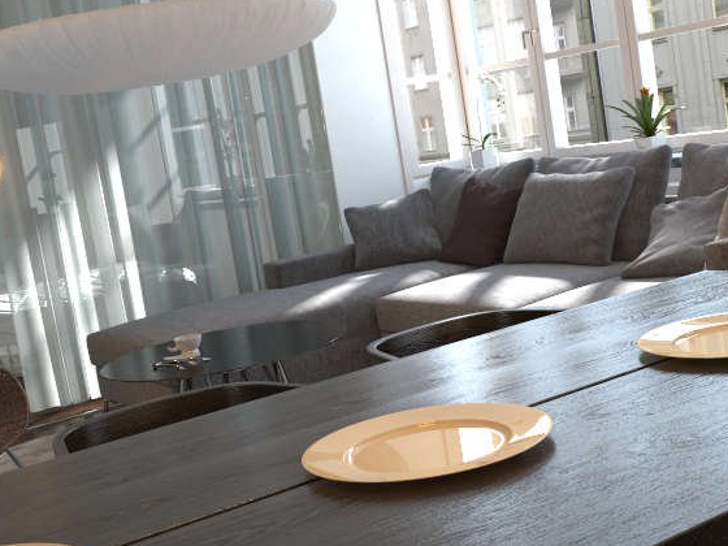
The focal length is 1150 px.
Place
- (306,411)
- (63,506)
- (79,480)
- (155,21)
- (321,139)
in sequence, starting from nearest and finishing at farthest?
(63,506) < (79,480) < (306,411) < (155,21) < (321,139)

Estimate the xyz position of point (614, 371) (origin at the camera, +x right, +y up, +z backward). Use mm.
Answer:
(415, -163, -1893)

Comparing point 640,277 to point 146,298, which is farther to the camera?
point 146,298

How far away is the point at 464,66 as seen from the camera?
21.8ft

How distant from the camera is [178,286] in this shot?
19.1ft

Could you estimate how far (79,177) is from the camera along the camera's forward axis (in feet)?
18.2

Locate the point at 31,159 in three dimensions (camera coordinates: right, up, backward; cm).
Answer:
(-155, 53, -543)

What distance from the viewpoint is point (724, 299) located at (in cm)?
234

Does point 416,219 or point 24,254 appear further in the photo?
point 416,219

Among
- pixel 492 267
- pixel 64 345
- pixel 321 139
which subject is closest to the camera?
pixel 492 267

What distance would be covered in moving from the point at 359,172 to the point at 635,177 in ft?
6.43

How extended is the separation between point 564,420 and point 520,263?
3530 mm

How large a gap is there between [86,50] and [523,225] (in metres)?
2.12

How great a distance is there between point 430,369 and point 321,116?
424 cm

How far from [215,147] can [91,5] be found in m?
0.91

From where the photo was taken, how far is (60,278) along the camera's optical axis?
18.1 feet

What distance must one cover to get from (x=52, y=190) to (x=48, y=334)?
2.23ft

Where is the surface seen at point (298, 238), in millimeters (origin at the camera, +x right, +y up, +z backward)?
(-349, 184, -6167)

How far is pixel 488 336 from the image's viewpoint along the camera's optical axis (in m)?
2.36

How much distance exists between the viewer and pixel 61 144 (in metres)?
5.50

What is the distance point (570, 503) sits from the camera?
51.5 inches

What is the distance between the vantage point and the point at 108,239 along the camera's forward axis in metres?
5.63

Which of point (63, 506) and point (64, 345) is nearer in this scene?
point (63, 506)
